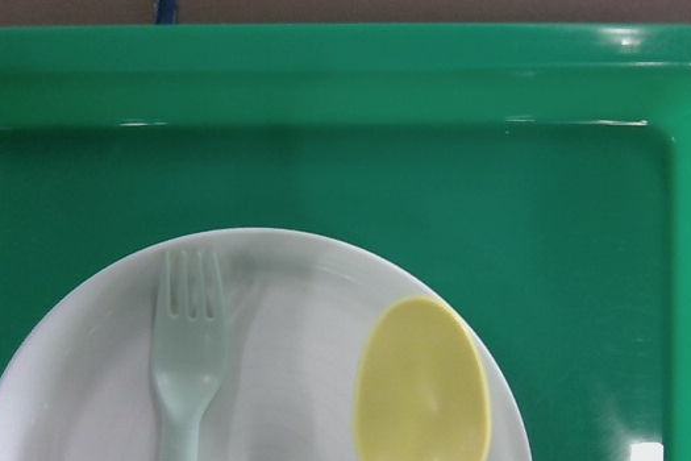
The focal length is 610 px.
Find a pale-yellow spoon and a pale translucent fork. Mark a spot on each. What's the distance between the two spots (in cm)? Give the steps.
Pale-yellow spoon: pixel (423, 415), depth ≈ 15.9 cm
Pale translucent fork: pixel (191, 320), depth ≈ 21.1 cm
Difference across the image ≈ 7.8 cm
Depth difference = 21.1 - 15.9 = 5.2 cm
Distance = √(difference across the image² + depth difference²) = √(7.8² + 5.2²) = 9.4 cm
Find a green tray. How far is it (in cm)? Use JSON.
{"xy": [577, 181], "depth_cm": 22.4}
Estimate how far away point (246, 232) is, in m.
0.21
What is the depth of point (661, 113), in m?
0.22
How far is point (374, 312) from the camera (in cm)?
21.5
